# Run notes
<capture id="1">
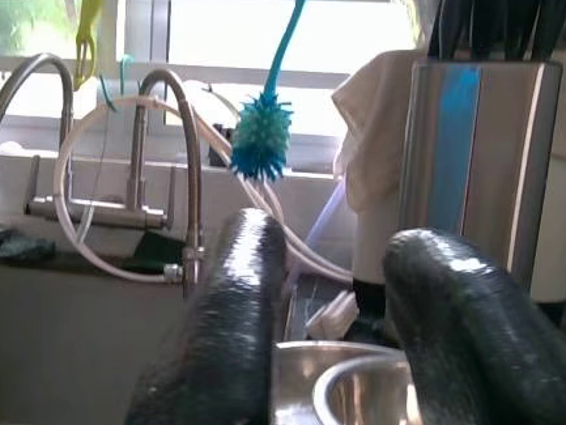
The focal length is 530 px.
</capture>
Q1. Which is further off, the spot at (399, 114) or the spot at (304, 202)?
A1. the spot at (304, 202)

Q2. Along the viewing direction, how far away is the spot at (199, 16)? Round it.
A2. 0.74 m

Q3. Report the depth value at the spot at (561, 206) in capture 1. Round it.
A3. 0.50 m

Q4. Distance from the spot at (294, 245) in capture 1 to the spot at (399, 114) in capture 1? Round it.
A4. 0.18 m

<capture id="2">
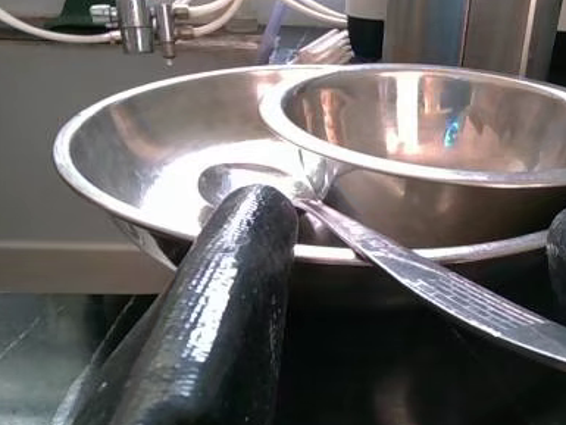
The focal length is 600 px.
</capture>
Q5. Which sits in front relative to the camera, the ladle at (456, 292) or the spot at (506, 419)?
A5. the ladle at (456, 292)

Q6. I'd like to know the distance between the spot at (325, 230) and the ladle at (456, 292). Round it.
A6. 0.05 m

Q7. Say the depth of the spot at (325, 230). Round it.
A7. 0.14 m

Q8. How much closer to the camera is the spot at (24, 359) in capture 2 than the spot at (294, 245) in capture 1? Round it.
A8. 0.45 m

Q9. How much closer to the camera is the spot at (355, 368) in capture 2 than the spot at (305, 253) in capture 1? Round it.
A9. 0.46 m

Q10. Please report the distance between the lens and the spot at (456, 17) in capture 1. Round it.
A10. 0.43 m

